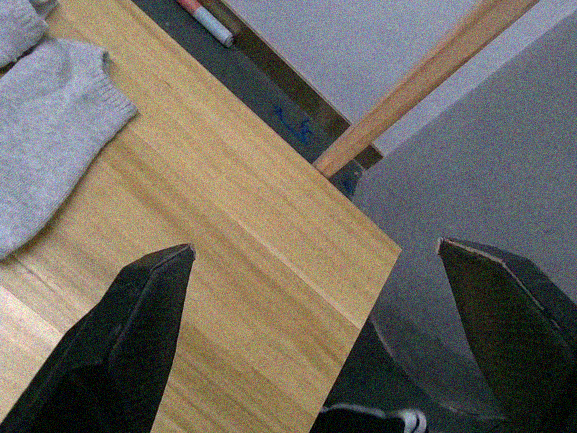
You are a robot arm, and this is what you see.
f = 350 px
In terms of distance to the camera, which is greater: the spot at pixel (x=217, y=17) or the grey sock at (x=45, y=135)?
The spot at pixel (x=217, y=17).

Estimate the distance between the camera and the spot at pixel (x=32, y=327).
~183 mm.

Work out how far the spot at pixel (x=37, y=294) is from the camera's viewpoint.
~190 mm.

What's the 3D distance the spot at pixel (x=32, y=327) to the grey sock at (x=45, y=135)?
~120 mm.

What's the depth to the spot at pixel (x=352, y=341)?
~260 mm.

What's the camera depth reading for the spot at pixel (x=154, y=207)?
~244 mm.

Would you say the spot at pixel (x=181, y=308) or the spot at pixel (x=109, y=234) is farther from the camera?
The spot at pixel (x=109, y=234).

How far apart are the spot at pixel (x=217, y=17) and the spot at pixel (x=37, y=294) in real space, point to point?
~1141 mm.

